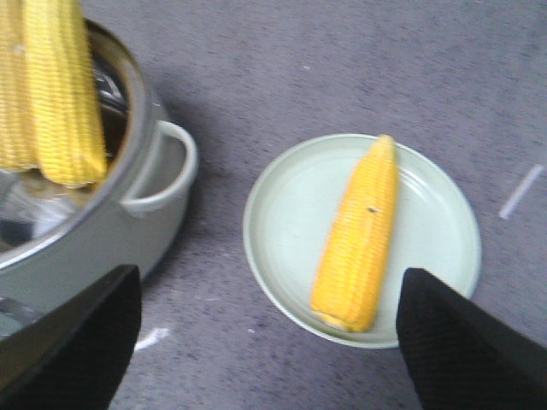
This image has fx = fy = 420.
**Question:** Distance from camera: which is greater, the spot at (22, 213) or the spot at (127, 16)?
**Answer:** the spot at (127, 16)

**Question:** distance the spot at (127, 16) and the spot at (531, 319)
(in m)
**Answer:** Somewhere around 0.554 metres.

**Question:** What distance separates the spot at (22, 213) from the spot at (522, 285) (m)?
**Answer:** My estimate is 0.426 metres.

